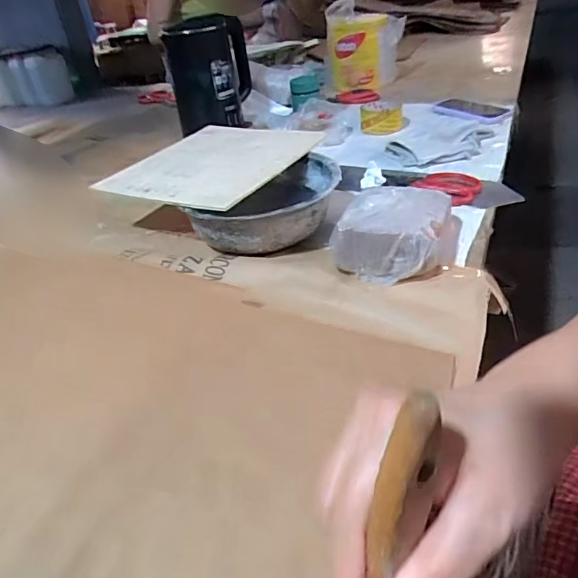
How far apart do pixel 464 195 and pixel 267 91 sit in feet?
2.428

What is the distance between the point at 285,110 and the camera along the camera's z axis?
3.929 feet

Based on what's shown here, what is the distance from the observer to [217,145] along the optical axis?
751mm

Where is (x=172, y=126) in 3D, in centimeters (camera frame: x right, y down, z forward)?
(-31.6, -44.1, 124.9)

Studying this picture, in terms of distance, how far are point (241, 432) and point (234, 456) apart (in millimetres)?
22

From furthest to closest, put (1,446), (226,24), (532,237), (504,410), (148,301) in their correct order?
(532,237), (226,24), (148,301), (1,446), (504,410)

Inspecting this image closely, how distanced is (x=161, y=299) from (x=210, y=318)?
5.7 cm

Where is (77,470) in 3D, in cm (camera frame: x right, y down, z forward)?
(-15.4, 13.2, 33.5)

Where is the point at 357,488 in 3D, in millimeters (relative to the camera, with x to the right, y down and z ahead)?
(25, 74, 170)

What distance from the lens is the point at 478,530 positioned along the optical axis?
0.163 m

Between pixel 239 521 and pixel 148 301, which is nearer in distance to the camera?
pixel 239 521

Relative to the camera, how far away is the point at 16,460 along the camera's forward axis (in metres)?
0.338

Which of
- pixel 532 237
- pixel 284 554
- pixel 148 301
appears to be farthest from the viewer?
pixel 532 237

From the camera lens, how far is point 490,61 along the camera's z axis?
1333mm

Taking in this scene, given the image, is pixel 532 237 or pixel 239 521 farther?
pixel 532 237

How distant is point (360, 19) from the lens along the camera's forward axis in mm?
1194

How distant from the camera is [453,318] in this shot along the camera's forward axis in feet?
1.513

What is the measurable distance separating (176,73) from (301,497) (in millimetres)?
1019

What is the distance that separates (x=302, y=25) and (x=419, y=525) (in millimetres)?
2787

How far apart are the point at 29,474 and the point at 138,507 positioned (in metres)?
0.087

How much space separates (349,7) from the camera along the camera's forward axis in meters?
1.202

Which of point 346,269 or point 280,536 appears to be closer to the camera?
point 280,536

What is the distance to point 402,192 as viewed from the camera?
1.937 ft
